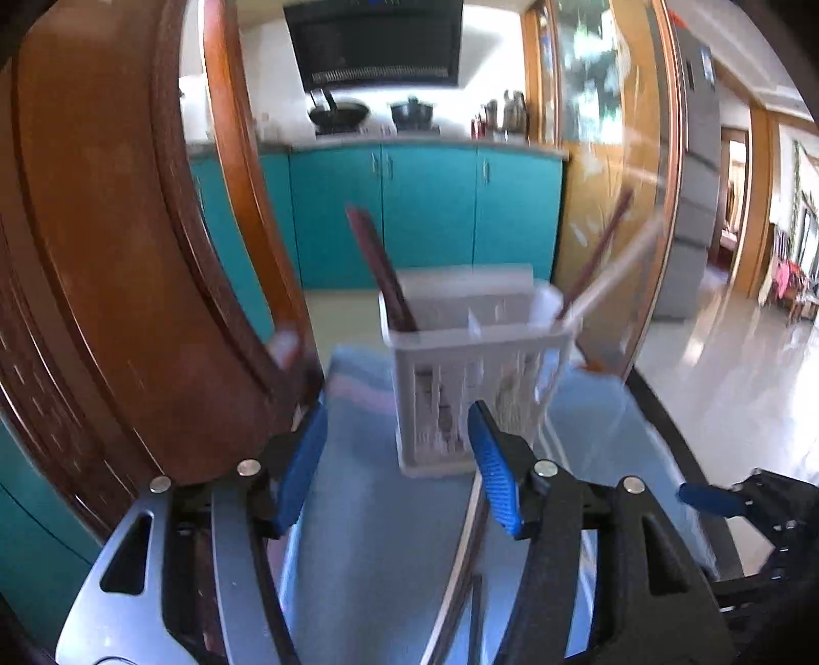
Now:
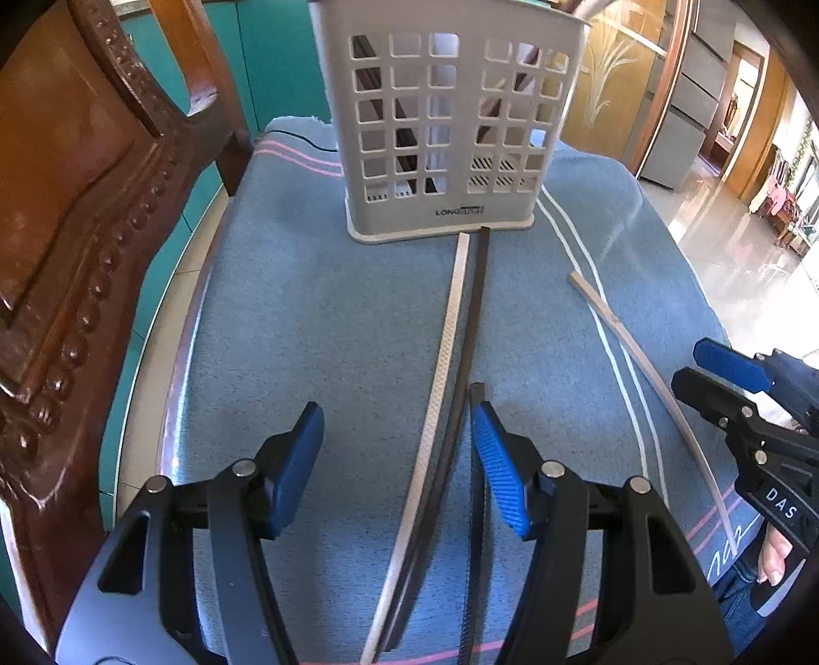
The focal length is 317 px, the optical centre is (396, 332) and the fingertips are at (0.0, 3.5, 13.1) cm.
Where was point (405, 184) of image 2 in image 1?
[442, 440]
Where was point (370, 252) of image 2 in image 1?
[413, 482]
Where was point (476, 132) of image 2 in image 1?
[494, 403]
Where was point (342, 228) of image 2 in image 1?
[395, 462]
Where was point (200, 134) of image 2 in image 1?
[294, 383]
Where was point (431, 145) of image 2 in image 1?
[462, 417]
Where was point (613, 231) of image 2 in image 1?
[592, 450]
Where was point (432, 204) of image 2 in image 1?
[458, 451]
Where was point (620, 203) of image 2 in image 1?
[603, 419]
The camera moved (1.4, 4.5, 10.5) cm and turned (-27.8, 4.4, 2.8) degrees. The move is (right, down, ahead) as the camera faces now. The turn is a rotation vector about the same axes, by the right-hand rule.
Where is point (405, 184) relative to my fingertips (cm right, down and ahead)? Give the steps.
In image 1: (442, 440)
Lens distortion: too large to triangulate
Estimated depth: about 16.3 cm
Right of the camera: about 0.5 cm
Down from the camera: about -8.2 cm
From the fingertips = (right, down, depth) - fingertips = (0.5, -8.2, 16.3) - (0.0, 3.5, 13.1) = (0.5, -11.7, 3.2) cm
Would the fingertips close on that exact spot? no
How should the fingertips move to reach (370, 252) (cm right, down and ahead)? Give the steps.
In image 1: (413, 482)
Lens distortion: too large to triangulate
Estimated depth: about 17.9 cm
Right of the camera = (x - centre x) * depth / focal length = (370 - 396) * 17.9 / 317 = -1.5 cm
Down from the camera = (y - centre y) * depth / focal length = (252 - 332) * 17.9 / 317 = -4.5 cm
From the fingertips = (right, down, depth) - fingertips = (-1.5, -4.5, 17.9) - (0.0, 3.5, 13.1) = (-1.5, -8.0, 4.8) cm
Would the fingertips close on that exact spot? no
